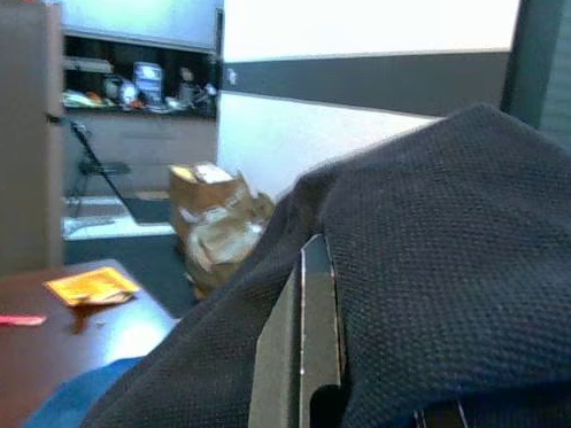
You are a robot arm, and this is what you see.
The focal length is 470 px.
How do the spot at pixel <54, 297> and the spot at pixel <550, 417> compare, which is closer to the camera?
the spot at pixel <550, 417>
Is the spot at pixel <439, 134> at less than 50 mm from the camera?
no
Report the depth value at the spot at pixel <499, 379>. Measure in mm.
approx. 62 mm
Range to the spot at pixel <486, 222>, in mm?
approx. 82 mm
